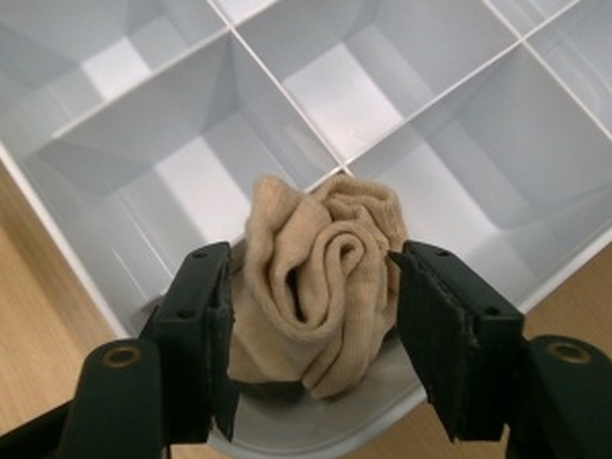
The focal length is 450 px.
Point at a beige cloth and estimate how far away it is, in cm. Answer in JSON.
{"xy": [316, 281], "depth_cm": 12.5}
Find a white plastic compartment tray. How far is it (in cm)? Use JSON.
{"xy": [520, 107], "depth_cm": 16.9}
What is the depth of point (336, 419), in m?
0.117
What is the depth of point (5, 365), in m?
0.183
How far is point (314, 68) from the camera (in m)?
0.208
